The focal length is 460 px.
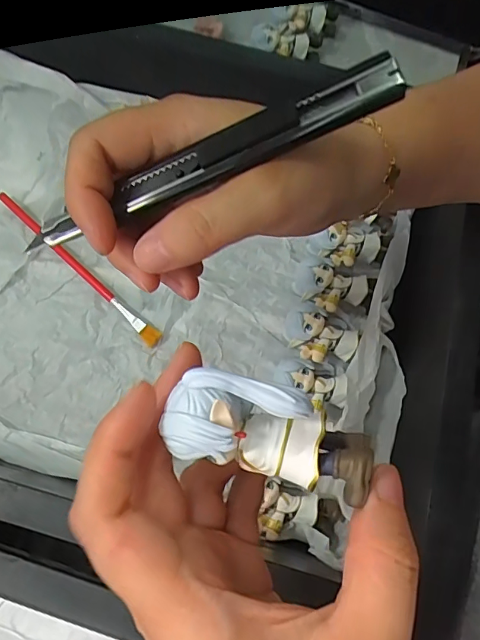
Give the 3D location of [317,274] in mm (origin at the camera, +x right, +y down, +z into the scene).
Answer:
(54, -32, 321)

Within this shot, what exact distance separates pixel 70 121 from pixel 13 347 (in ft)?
0.542

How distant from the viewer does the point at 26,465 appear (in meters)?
0.271

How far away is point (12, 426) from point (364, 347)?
0.744ft

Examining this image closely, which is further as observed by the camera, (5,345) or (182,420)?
(5,345)

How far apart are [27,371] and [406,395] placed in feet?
0.799

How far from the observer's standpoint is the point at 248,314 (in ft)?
1.099

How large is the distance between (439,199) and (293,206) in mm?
121

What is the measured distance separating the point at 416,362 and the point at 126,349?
7.50 inches

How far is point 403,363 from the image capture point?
0.952ft

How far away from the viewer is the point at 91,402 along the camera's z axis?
1.001 ft

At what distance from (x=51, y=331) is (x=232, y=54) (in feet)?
0.717

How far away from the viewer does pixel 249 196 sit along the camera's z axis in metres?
0.152

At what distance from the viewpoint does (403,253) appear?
12.33 inches

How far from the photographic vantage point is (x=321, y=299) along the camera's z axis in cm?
32.3

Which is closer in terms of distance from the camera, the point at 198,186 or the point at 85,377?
the point at 198,186

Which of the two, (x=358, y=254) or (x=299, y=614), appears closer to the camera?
(x=299, y=614)

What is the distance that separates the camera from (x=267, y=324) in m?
0.335

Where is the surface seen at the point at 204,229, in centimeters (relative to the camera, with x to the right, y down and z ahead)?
(-1.1, -2.9, 14.9)

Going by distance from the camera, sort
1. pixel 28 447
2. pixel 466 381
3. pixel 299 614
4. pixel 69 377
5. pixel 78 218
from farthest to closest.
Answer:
1. pixel 69 377
2. pixel 28 447
3. pixel 466 381
4. pixel 78 218
5. pixel 299 614

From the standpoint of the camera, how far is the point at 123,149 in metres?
0.158

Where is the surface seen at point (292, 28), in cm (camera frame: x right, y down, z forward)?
(4.6, -25.2, 40.1)

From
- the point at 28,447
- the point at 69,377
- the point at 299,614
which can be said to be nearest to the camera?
the point at 299,614
